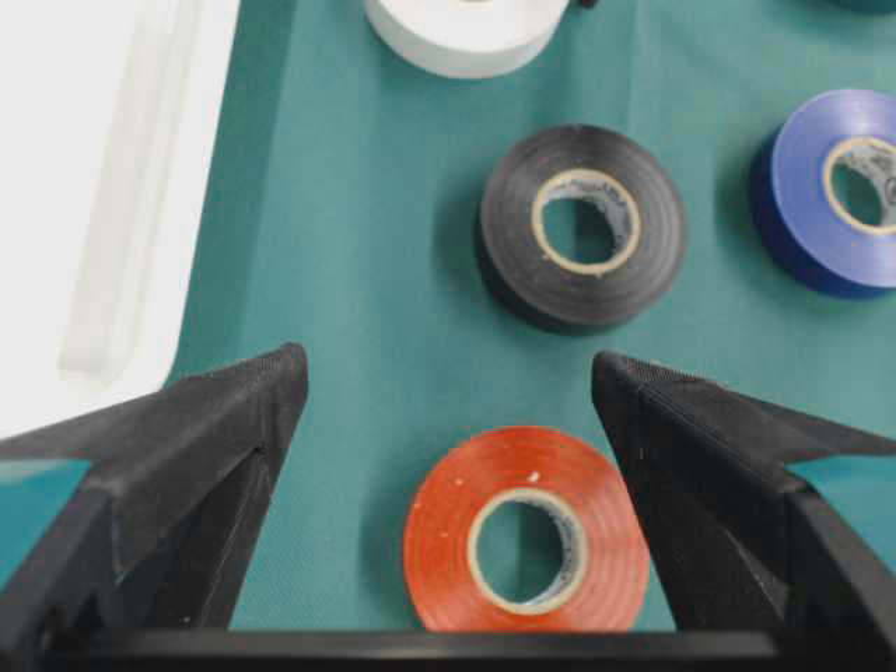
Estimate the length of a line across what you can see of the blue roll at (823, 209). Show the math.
Actual size: about 7.0 cm
Edge pixels: (823, 94), (823, 291)
Size in pixels = 291 - 94 = 197 px
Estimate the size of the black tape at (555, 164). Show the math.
Actual size: about 6.9 cm
Edge pixels: (480, 226), (685, 226)
Size in pixels = 685 - 480 = 205 px
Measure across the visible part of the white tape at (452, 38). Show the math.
Actual size: about 5.8 cm
Edge pixels: (384, 39), (549, 39)
Size in pixels = 549 - 384 = 165 px
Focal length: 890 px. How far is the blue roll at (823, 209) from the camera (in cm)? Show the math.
Depth = focal length * actual size / size in pixels = 890 * 7.0 / 197 = 31.6 cm
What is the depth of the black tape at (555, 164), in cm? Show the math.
Depth = focal length * actual size / size in pixels = 890 * 6.9 / 205 = 30.0 cm
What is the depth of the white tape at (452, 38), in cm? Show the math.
Depth = focal length * actual size / size in pixels = 890 * 5.8 / 165 = 31.3 cm
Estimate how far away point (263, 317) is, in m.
0.286
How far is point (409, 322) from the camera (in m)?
0.293
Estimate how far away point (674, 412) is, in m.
0.128
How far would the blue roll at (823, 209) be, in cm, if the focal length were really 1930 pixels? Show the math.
Depth = focal length * actual size / size in pixels = 1930 * 7.0 / 197 = 68.6 cm
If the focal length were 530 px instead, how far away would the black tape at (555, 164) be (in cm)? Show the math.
Depth = focal length * actual size / size in pixels = 530 * 6.9 / 205 = 17.8 cm
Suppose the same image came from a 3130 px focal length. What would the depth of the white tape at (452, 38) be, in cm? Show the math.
Depth = focal length * actual size / size in pixels = 3130 * 5.8 / 165 = 110.0 cm
